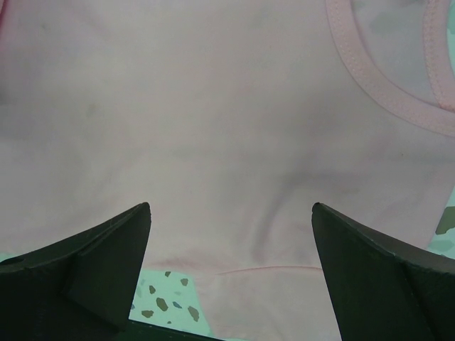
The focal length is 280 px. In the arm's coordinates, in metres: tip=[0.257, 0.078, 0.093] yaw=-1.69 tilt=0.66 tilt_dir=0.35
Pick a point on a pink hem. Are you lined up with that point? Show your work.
Pink hem: at (419, 113)
Spot straight below the gripper: (266, 168)
Offset right in the image: about 0.100 m
Offset up in the image: about 0.046 m
Image right, in the arm's axes = (cos(yaw), sin(yaw)) = (cos(-1.69), sin(-1.69)) = (-0.119, -0.993)
Image up, in the arm's axes = (-sin(yaw), cos(yaw)) = (0.993, -0.119)
Move = offset right * image right + offset up * image up = 0.100 * (-0.119, -0.993) + 0.046 * (0.993, -0.119) = (0.034, -0.105) m
Goal = tip + move = (0.257, 0.078) + (0.034, -0.105) = (0.291, -0.027) m
Length of the move = sqrt(0.034^2 + (-0.105)^2) = 0.110 m
Lined up (within 0.02 m)? 0.110 >= 0.02, so no
